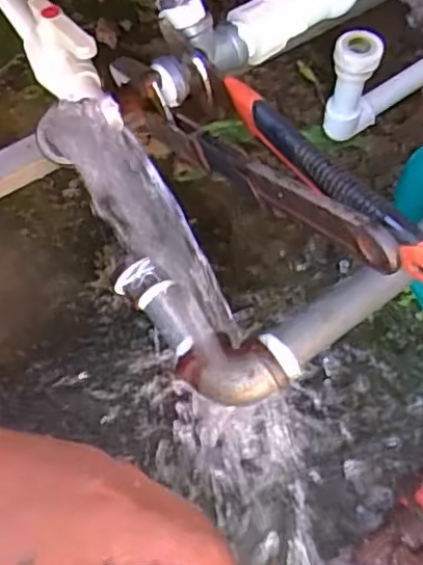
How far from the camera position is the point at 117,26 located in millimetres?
789

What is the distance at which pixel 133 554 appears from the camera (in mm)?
274

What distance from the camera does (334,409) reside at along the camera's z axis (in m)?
0.583

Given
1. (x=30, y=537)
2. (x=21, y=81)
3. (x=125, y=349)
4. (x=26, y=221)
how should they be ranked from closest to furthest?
(x=30, y=537) → (x=125, y=349) → (x=26, y=221) → (x=21, y=81)

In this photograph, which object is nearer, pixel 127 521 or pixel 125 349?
pixel 127 521

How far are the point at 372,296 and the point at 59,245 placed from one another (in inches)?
15.07

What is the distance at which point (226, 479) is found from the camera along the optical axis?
1.817ft

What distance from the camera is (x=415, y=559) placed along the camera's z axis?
519mm

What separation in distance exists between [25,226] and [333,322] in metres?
0.404

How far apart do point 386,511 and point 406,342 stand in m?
0.143

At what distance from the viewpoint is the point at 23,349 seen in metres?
0.621

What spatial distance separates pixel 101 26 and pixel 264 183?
56.0 cm

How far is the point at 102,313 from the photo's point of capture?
629 millimetres

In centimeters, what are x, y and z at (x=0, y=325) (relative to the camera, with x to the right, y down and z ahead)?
(-19.9, 4.1, 62.9)

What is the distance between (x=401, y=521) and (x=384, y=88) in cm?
42.1

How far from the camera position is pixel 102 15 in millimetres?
815

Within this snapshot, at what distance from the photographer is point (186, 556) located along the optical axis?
0.279m

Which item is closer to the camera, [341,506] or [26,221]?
[341,506]

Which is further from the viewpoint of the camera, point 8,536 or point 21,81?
point 21,81

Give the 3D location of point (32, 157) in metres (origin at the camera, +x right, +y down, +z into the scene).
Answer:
(-0.142, -0.100, 0.522)

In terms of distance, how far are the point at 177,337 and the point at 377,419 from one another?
0.263 metres

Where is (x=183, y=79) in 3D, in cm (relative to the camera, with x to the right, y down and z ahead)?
(-1.9, -13.9, 45.2)

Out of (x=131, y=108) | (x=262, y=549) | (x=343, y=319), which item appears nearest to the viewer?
(x=343, y=319)
